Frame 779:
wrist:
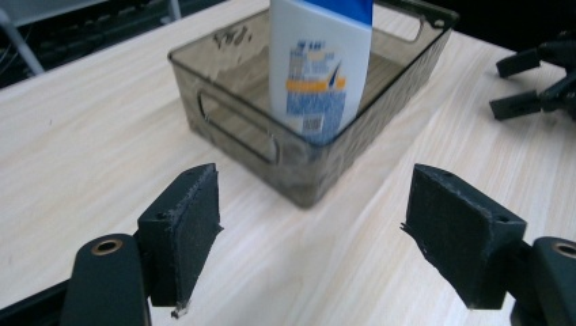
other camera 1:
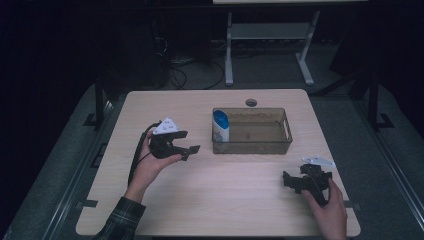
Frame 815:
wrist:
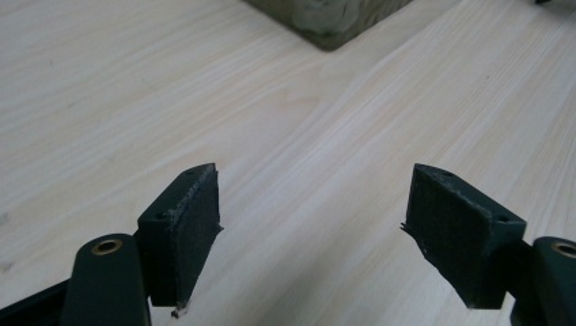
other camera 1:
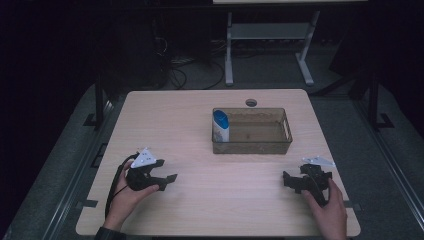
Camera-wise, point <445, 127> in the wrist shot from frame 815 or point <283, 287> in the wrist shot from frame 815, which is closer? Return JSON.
{"value": "point <283, 287> in the wrist shot from frame 815"}

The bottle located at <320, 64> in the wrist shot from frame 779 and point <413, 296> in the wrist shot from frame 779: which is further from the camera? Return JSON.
{"value": "point <413, 296> in the wrist shot from frame 779"}

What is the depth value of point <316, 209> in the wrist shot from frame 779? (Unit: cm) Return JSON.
{"value_cm": 23.8}

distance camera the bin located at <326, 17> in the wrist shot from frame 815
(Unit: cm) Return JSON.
{"value_cm": 21.6}

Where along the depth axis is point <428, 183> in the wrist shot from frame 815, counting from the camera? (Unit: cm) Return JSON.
{"value_cm": 8.7}

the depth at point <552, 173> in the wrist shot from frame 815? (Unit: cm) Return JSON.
{"value_cm": 18.4}

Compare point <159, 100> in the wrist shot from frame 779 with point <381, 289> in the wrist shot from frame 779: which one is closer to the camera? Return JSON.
{"value": "point <381, 289> in the wrist shot from frame 779"}

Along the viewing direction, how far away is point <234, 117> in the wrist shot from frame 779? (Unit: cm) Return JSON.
{"value_cm": 29.4}

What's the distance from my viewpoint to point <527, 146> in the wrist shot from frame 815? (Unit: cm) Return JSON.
{"value_cm": 19.5}

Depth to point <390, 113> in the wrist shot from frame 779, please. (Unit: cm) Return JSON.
{"value_cm": 28.1}

